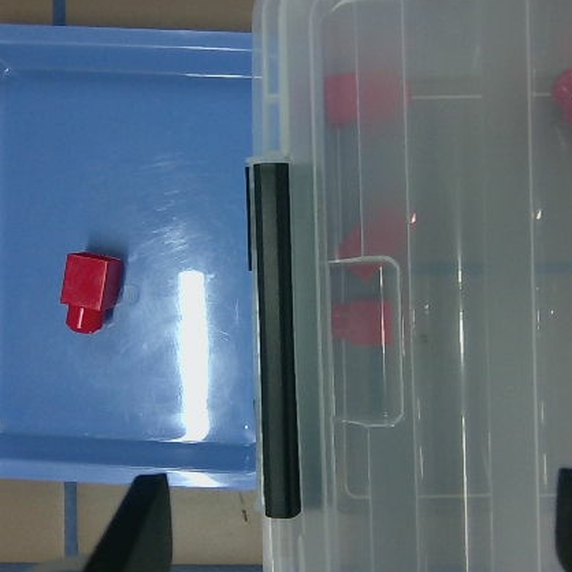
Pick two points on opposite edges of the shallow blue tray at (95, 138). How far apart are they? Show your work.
Real size ≈ 33.2 cm
Edge pixels: (95, 481), (106, 30)
Apparent size = √((106 − 95)² + (481 − 30)²) = 451 px
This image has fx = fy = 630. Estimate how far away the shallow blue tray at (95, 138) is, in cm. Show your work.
Distance from the camera = focal length × real size / apparent size = 630 × 33.2 / 451 = 46.4 cm
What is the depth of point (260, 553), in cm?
49.4
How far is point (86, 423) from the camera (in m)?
0.493
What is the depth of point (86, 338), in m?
0.491
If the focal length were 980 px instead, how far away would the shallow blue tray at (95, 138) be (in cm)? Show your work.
Distance from the camera = focal length × real size / apparent size = 980 × 33.2 / 451 = 72.1 cm
